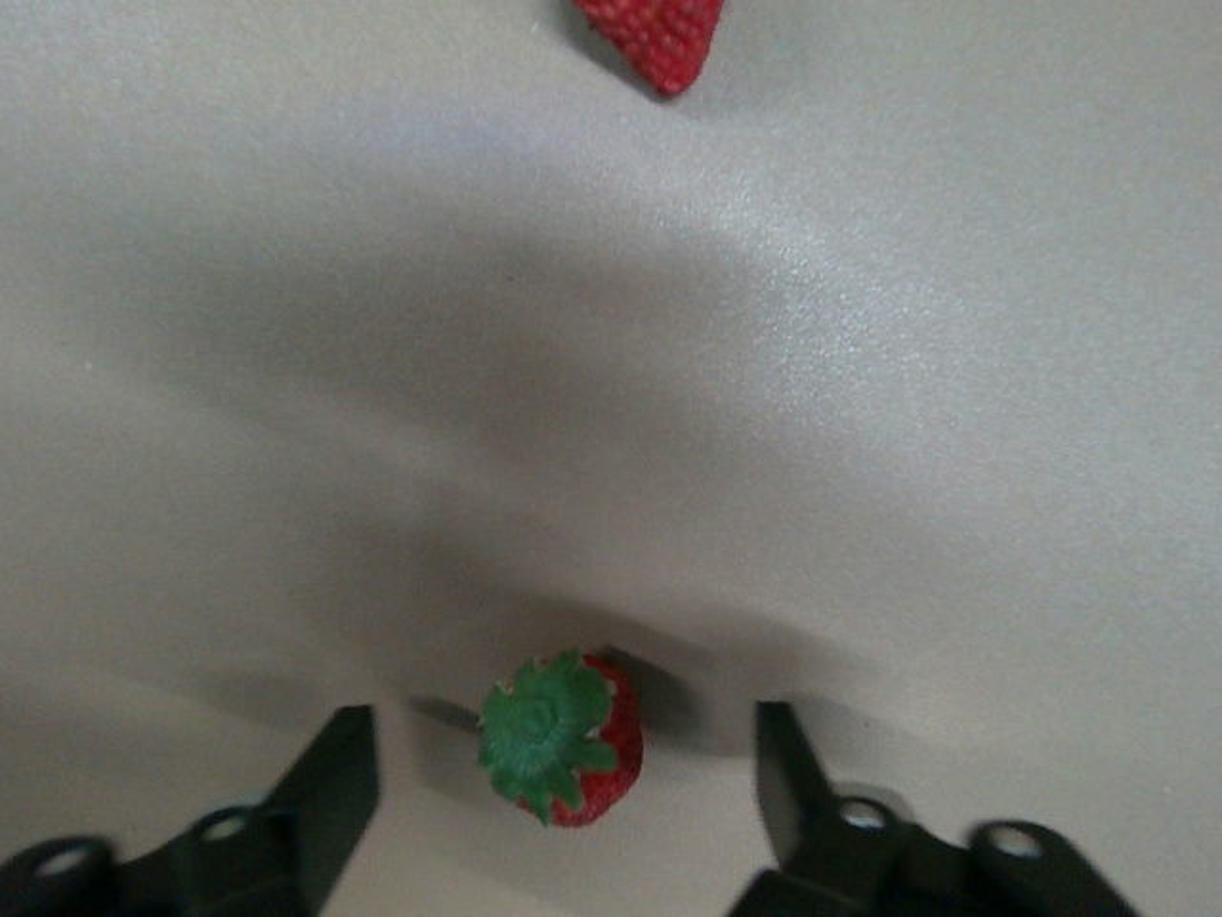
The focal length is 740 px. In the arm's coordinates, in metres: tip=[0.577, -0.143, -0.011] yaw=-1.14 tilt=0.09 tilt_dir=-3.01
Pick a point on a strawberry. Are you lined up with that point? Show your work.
Strawberry: pixel (566, 740)
Where the gripper would land: (567, 730)
Offset right in the picture ≈ 0.003 m
Offset up in the picture ≈ 0.015 m
Picture right, in the arm's axes = (cos(yaw), sin(yaw)) = (cos(-1.14), sin(-1.14)) = (0.418, -0.909)
Picture up, in the arm's axes = (-sin(yaw), cos(yaw)) = (0.909, 0.418)
Move = offset right × picture right + offset up × picture up = 0.003 × (0.418, -0.909) + 0.015 × (0.909, 0.418) = (0.015, 0.004) m
Goal = tip + move = (0.577, -0.143) + (0.015, 0.004) = (0.592, -0.139) m
Length of the move = √(0.015² + 0.004²) = 0.016 m
Lined up (within 0.02 m)? 0.016 < 0.02, so yes
